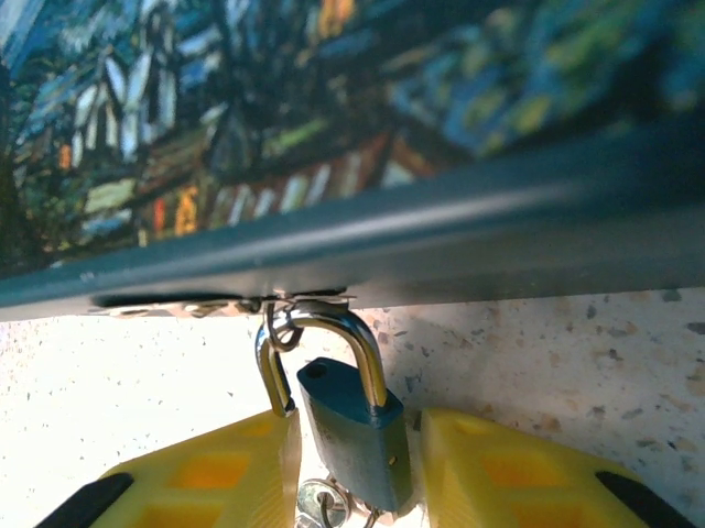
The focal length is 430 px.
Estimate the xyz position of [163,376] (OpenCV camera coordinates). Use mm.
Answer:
(-69, 39, 156)

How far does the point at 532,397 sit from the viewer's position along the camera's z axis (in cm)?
8.5

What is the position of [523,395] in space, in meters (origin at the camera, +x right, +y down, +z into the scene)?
(0.034, 0.025, 0.086)

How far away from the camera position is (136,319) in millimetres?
171

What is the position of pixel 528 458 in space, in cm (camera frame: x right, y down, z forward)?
(2.8, 3.1, 7.0)

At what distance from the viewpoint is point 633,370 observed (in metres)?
0.076

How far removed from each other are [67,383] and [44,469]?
0.140 ft

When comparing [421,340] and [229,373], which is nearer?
[421,340]

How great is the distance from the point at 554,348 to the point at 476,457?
28 millimetres

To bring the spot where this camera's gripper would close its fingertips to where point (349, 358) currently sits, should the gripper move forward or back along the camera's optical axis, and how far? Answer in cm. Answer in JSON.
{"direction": "forward", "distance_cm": 1.8}

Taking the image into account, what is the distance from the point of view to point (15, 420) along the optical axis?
22.5 centimetres

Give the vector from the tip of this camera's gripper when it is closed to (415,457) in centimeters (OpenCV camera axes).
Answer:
(1.3, 0.9, 0.5)

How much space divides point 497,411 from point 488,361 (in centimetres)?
1.0

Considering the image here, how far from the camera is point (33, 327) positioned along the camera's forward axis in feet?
0.747

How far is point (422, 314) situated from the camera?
0.331 ft

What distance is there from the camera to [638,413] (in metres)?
0.075

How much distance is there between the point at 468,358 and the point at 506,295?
0.063ft

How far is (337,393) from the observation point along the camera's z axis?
0.289 feet

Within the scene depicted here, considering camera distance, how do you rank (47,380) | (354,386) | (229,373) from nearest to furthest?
(354,386) → (229,373) → (47,380)

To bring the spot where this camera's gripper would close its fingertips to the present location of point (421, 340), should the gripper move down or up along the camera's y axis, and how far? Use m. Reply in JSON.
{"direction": "up", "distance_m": 0.018}

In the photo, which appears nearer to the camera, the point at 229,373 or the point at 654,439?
the point at 654,439

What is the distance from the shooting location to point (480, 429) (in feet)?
0.256

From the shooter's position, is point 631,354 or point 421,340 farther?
point 421,340

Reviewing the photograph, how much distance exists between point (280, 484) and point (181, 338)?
0.314ft

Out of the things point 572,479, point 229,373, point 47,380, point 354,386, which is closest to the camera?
point 572,479

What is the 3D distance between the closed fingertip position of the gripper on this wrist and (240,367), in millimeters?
54
